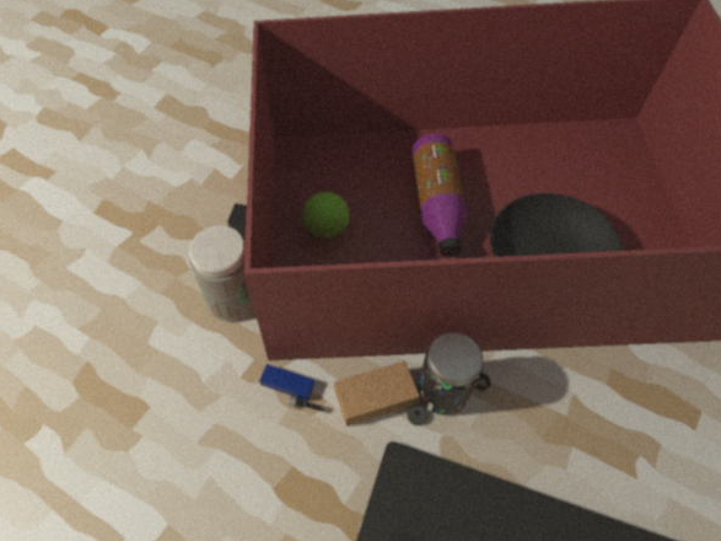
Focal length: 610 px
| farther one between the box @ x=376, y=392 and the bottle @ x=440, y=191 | the bottle |
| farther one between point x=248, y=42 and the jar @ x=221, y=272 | point x=248, y=42 |
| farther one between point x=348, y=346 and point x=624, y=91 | point x=624, y=91 |
